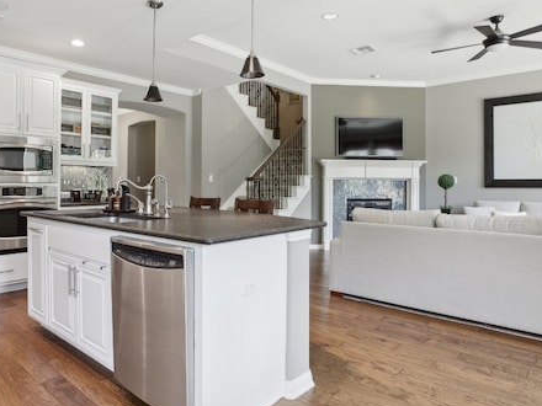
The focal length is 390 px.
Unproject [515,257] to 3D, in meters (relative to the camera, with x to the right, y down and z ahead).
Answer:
(1.85, 0.42, 3.22)

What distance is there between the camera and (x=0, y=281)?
12.7ft

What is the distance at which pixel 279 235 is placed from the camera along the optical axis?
2.14 metres

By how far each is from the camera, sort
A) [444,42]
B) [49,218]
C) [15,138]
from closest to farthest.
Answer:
[49,218] < [15,138] < [444,42]

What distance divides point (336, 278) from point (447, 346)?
1275 mm

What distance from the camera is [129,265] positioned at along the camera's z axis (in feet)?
6.29

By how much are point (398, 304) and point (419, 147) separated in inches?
175

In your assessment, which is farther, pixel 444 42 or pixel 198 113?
pixel 198 113

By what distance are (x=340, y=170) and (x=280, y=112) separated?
2.65 meters

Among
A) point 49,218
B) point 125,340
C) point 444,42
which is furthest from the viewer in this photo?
point 444,42

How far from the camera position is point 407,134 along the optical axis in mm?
7419

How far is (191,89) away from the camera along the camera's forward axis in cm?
621

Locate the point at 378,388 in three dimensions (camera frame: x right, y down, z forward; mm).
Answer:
(606, 1062, 2349)

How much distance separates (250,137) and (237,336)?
19.4 ft

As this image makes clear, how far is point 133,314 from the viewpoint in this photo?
192cm

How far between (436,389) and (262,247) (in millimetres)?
1334

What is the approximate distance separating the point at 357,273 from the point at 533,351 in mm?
1438

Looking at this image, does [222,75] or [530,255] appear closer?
[530,255]

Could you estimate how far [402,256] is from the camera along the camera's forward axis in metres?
3.70

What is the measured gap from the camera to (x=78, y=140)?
4720mm

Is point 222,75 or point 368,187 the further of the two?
point 368,187

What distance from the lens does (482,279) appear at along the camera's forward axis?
132 inches

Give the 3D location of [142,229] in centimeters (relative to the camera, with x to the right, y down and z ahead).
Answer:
(-67, 14, 195)
